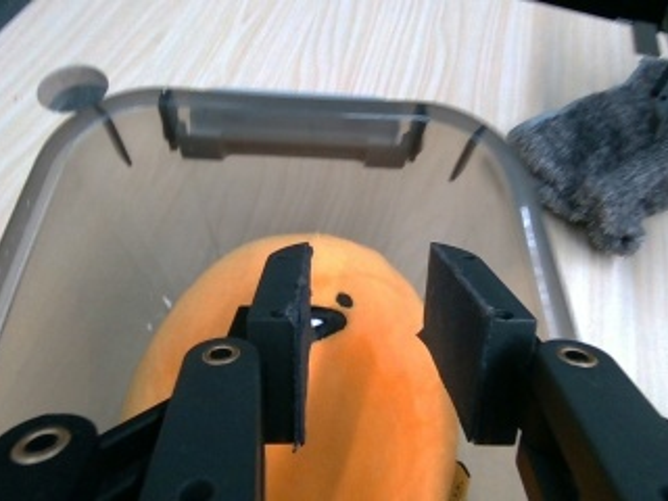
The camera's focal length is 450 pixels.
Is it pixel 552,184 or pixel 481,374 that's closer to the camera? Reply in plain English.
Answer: Pixel 481,374, by the look of it.
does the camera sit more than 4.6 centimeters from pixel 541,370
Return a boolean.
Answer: true
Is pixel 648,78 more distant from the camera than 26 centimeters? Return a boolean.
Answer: true
